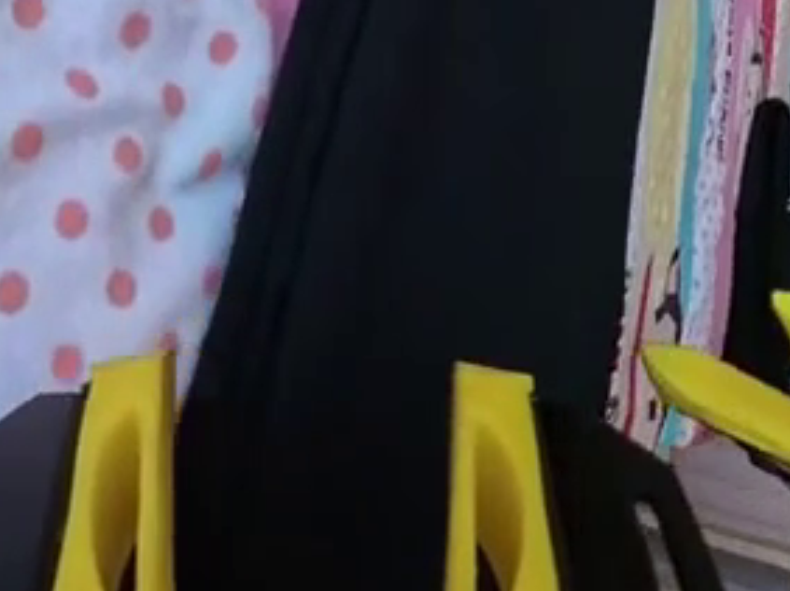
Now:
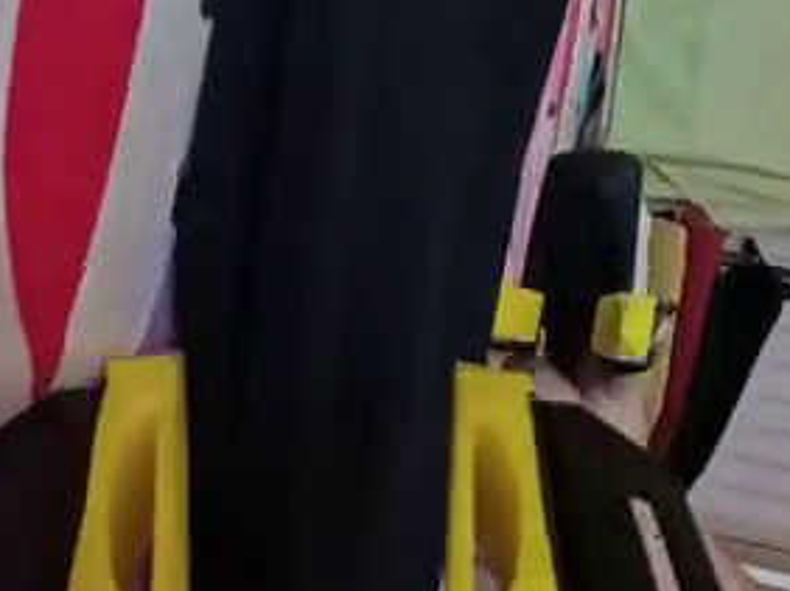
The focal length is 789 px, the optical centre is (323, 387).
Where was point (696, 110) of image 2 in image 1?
out of view
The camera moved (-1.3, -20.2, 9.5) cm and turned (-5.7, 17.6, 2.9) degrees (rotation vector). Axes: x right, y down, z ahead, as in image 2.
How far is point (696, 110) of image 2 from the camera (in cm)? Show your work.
Match in image 1: out of view, so can't triangulate
Depth ≈ 225.8 cm
